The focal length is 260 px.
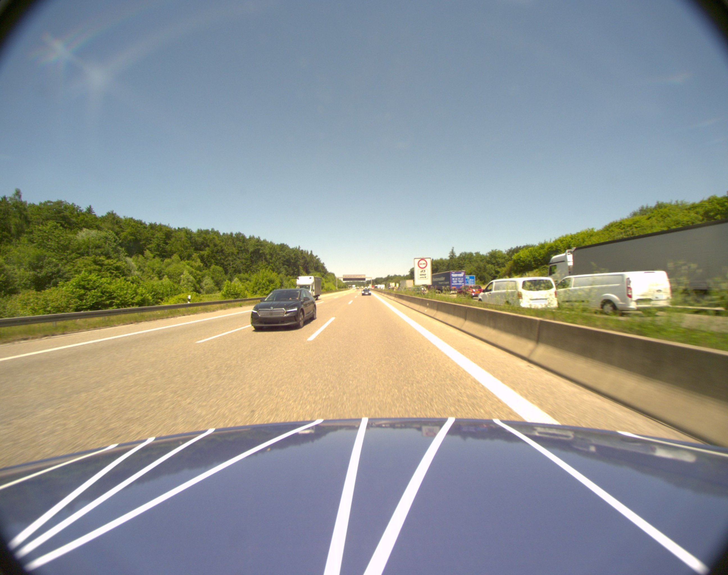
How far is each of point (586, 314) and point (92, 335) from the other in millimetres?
16937

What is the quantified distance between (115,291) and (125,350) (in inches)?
904

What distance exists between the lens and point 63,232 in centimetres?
3729

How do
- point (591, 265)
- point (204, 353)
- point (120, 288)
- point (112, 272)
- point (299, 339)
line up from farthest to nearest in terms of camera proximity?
point (112, 272) > point (120, 288) > point (591, 265) > point (299, 339) > point (204, 353)

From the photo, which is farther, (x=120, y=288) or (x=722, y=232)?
(x=120, y=288)

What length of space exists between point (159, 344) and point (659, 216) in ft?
146

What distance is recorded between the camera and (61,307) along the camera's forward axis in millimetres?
20456

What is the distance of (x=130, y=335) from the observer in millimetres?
10539

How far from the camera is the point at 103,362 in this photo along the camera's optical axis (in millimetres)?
6410

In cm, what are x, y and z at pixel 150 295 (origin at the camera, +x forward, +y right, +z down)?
(2909, -2447, 54)

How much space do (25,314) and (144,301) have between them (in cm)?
753

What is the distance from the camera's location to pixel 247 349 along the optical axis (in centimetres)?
733

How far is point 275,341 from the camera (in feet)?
26.9

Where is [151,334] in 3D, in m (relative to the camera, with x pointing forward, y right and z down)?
(10.63, -8.89, 1.82)

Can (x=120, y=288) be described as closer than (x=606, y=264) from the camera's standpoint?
No

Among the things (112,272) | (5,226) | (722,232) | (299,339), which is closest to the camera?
(299,339)

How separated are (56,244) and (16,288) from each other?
8.56 metres

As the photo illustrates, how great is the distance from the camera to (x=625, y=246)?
14.4 metres

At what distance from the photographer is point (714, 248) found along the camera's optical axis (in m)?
10.8

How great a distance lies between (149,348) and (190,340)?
126 centimetres

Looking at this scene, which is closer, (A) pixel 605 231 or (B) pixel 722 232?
(B) pixel 722 232

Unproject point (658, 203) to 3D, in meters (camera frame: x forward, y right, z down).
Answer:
(46.81, 53.65, -15.80)

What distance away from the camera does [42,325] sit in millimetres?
10106
